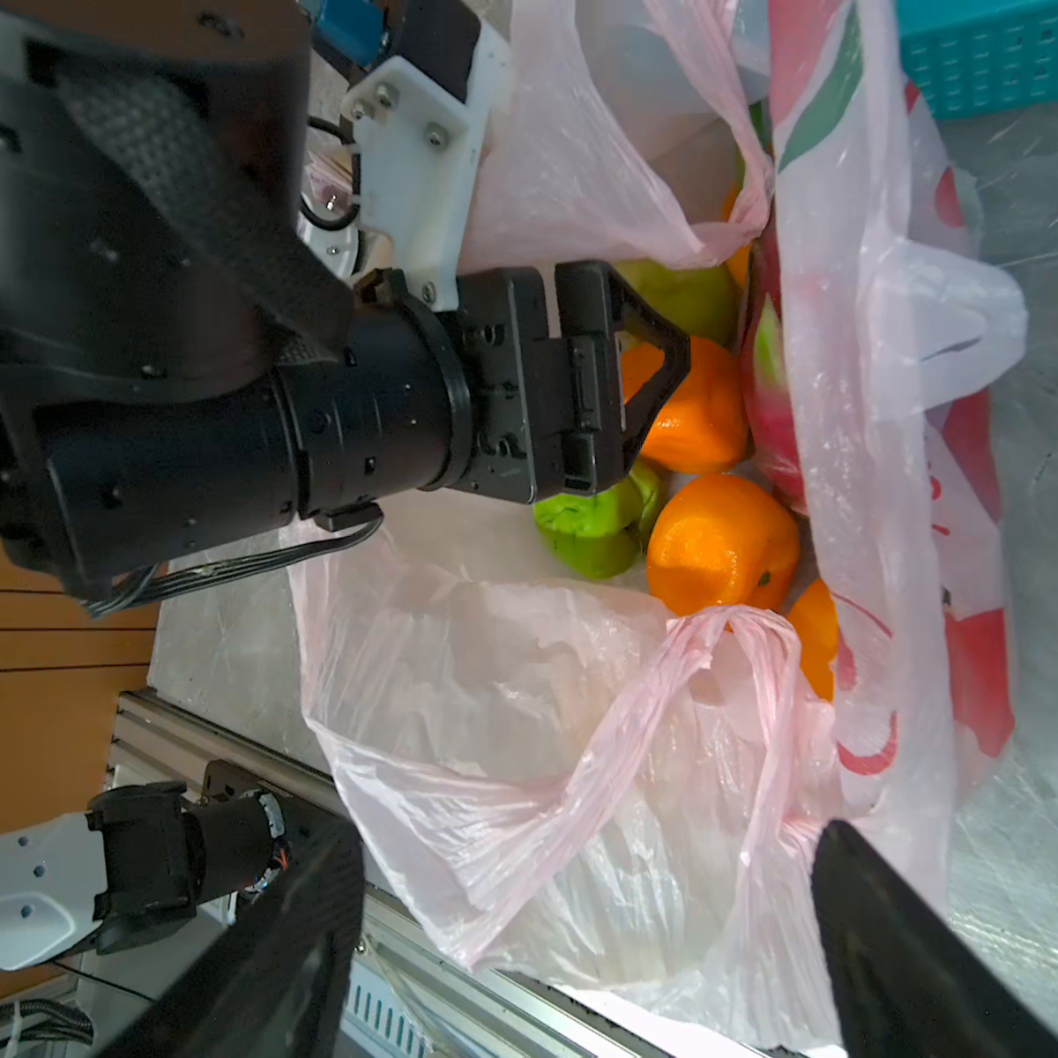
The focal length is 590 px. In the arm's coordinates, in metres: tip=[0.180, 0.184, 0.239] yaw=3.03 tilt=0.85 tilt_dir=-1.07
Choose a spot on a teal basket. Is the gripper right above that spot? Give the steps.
Teal basket: pixel (979, 75)
Where the gripper would land: (780, 740)
Error right in the picture ≈ 0.084 m
Error up in the picture ≈ 0.251 m
Picture right, in the arm's axes = (cos(yaw), sin(yaw)) = (cos(3.03), sin(3.03)) = (-0.994, 0.111)
Picture up, in the arm's axes = (-sin(yaw), cos(yaw)) = (-0.111, -0.994)
Move = error right · picture right + error up · picture up = 0.084 · (-0.994, 0.111) + 0.251 · (-0.111, -0.994) = (-0.111, -0.240) m
Goal = tip + move = (0.180, 0.184) + (-0.111, -0.240) = (0.069, -0.056) m
Distance to move = √((-0.111)² + (-0.240)²) = 0.264 m
Lined up (within 0.02 m)? 0.264 ≥ 0.02, so no
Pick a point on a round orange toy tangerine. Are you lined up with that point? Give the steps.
Round orange toy tangerine: pixel (726, 538)
Where the gripper would land: (780, 740)
Error right in the picture ≈ -0.029 m
Error up in the picture ≈ 0.070 m
Picture right, in the arm's axes = (cos(yaw), sin(yaw)) = (cos(3.03), sin(3.03)) = (-0.994, 0.111)
Picture up, in the arm's axes = (-sin(yaw), cos(yaw)) = (-0.111, -0.994)
Move = error right · picture right + error up · picture up = -0.029 · (-0.994, 0.111) + 0.070 · (-0.111, -0.994) = (0.021, -0.073) m
Goal = tip + move = (0.180, 0.184) + (0.021, -0.073) = (0.201, 0.111) m
Distance to move = √(0.021² + (-0.073)²) = 0.076 m
Lined up (within 0.02 m)? 0.076 ≥ 0.02, so no
